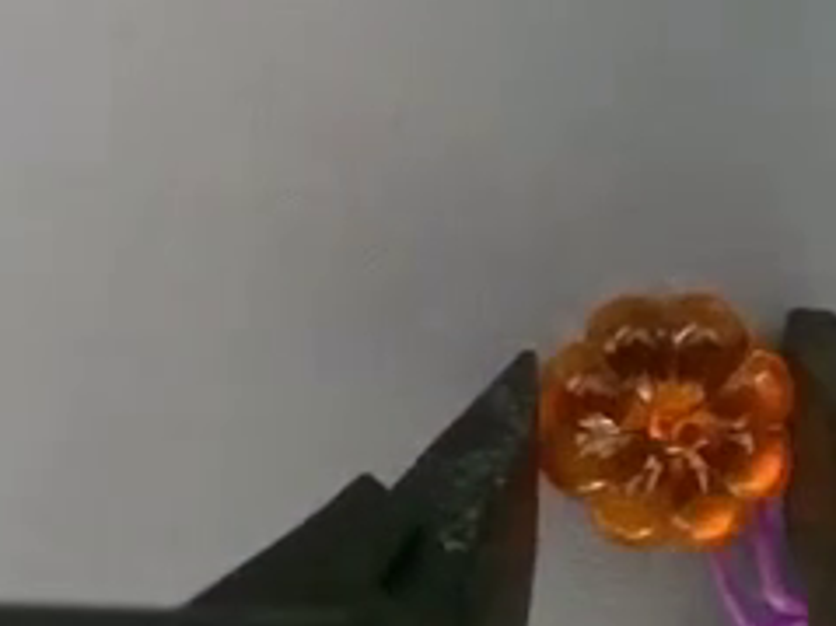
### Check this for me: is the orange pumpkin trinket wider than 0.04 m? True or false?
false

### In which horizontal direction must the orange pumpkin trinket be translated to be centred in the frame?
left

